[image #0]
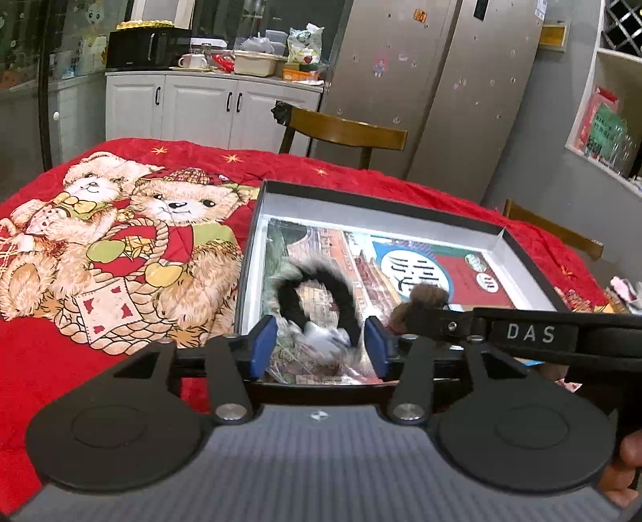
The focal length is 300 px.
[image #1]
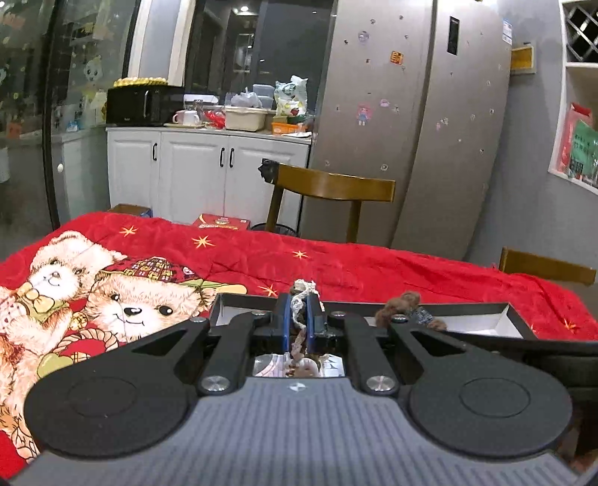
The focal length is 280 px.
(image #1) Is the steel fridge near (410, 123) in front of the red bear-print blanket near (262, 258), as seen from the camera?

No

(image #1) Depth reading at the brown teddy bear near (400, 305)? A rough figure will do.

19 centimetres

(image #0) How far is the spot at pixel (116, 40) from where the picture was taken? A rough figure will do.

114 centimetres

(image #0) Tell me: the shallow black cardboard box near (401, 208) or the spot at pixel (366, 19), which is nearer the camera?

The shallow black cardboard box near (401, 208)

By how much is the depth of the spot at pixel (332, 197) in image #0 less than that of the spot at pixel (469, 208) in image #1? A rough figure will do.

94 centimetres

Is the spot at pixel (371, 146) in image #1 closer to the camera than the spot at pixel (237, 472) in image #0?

No

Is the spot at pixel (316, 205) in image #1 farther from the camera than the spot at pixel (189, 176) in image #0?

Yes

